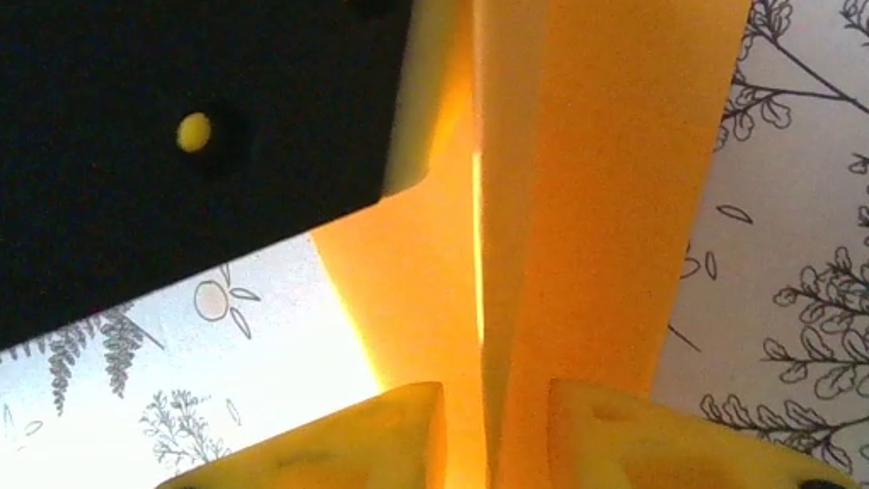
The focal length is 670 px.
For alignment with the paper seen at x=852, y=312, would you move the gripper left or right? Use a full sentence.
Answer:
Horizontally, the paper seen at x=852, y=312 is offset from the gripper to the right.
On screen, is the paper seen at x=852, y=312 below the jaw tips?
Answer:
No.
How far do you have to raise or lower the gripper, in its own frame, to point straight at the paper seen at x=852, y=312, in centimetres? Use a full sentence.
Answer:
In gripper coordinates, the vertical delta from the gripper's pointing axis to the paper seen at x=852, y=312 is 1.6 centimeters up.
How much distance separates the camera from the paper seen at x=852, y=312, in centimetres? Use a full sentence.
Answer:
The range from the camera to the paper seen at x=852, y=312 is 8.7 centimeters.
